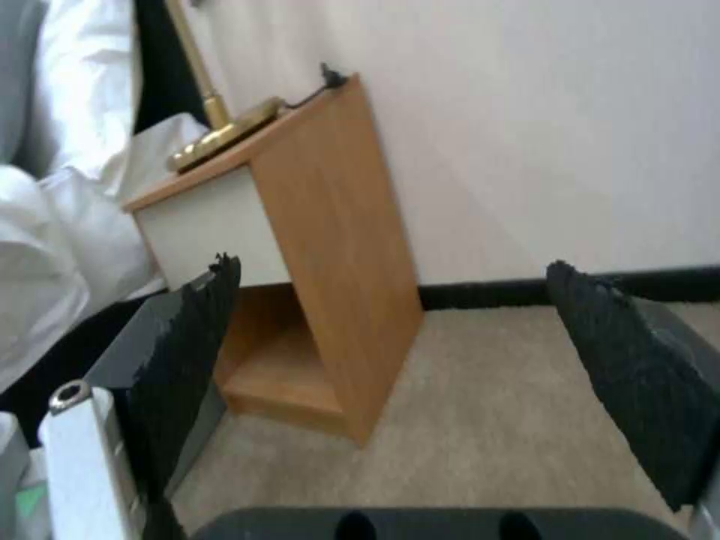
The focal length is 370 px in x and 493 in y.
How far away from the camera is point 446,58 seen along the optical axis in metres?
0.621

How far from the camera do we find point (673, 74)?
48.7cm

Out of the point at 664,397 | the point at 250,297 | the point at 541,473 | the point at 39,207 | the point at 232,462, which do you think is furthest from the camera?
the point at 250,297

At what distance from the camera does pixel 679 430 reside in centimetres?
7.1

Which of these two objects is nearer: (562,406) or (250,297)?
(562,406)

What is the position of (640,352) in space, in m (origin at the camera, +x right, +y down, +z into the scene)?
(0.063, 0.014, 0.081)

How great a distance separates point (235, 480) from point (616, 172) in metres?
0.804

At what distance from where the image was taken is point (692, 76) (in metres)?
0.480

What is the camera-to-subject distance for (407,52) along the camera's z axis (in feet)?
2.132

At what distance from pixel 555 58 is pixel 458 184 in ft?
0.744

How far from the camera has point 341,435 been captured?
0.702 m

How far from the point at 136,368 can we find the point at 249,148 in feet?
1.517

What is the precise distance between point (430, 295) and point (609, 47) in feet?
1.592

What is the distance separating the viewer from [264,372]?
837 mm

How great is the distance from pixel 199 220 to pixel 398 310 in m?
0.411

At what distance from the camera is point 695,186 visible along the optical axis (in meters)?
0.530

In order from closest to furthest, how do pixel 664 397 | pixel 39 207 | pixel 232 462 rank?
1. pixel 664 397
2. pixel 39 207
3. pixel 232 462

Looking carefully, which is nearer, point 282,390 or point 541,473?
point 541,473

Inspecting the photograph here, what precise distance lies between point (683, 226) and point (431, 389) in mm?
448

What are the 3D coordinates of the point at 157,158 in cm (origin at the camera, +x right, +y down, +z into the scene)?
(-47.6, -19.8, 85.3)

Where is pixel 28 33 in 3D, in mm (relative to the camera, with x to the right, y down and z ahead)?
(-707, -380, 777)

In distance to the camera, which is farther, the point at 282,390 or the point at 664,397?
the point at 282,390

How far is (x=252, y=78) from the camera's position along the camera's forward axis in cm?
85.3
